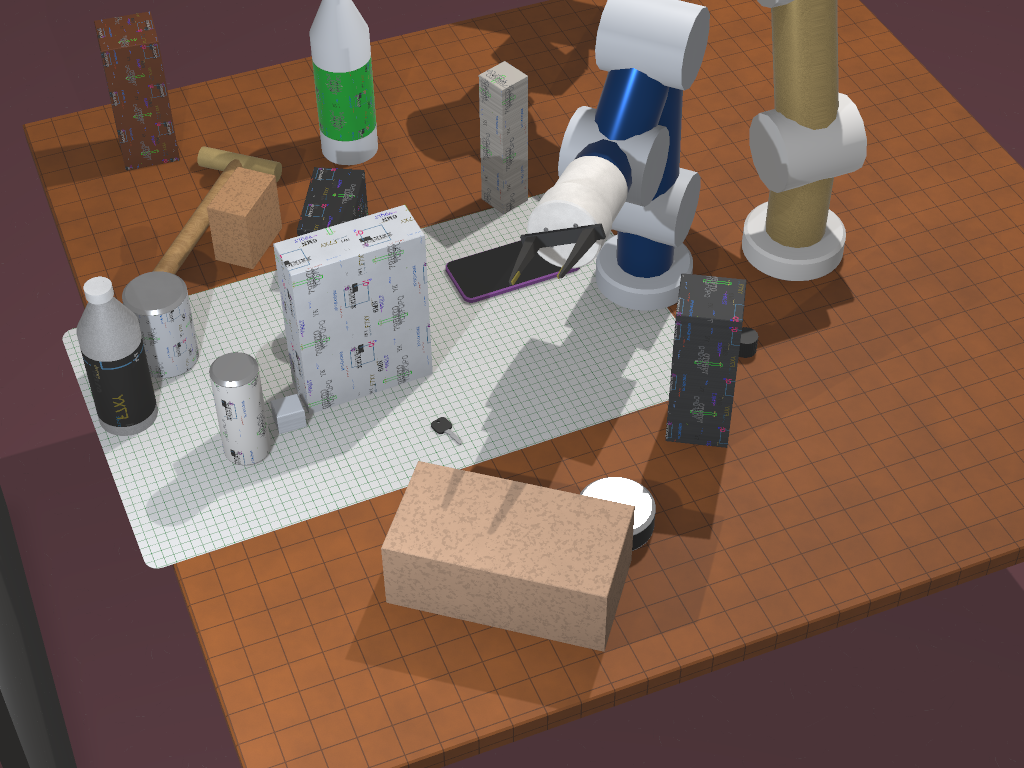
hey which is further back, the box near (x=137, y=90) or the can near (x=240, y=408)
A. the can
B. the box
B
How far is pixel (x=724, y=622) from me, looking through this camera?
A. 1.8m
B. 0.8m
A
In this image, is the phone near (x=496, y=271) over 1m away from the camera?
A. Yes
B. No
A
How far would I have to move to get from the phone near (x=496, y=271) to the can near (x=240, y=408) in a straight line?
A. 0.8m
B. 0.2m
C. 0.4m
C
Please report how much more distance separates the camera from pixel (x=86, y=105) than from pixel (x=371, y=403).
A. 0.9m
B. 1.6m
B
